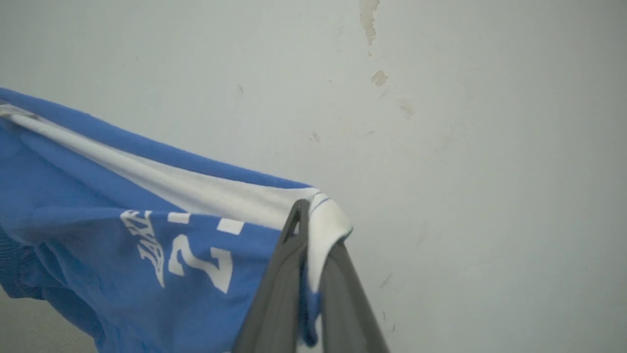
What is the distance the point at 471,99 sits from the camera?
269mm

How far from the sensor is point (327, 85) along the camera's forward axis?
0.312m

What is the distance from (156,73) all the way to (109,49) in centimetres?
11.3

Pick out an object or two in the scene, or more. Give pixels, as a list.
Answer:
- shorts (88, 274)

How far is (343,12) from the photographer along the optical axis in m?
0.297

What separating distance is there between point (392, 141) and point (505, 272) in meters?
0.196

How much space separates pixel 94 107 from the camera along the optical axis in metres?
0.415

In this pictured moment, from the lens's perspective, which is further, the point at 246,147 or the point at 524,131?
the point at 246,147

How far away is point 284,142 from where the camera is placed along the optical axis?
1.073 ft

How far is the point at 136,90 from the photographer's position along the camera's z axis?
1.272 feet

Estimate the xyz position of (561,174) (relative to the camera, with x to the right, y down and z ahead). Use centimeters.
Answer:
(26.1, -0.1, 24.3)

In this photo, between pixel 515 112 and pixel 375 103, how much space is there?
15.0cm

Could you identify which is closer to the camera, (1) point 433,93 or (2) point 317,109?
(1) point 433,93

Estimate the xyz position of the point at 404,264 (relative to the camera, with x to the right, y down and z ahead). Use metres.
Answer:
(0.114, 0.111, 0.299)

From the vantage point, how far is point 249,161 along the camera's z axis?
344 millimetres

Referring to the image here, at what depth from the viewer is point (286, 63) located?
324mm

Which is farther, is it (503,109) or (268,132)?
(268,132)

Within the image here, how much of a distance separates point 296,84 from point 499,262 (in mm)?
326
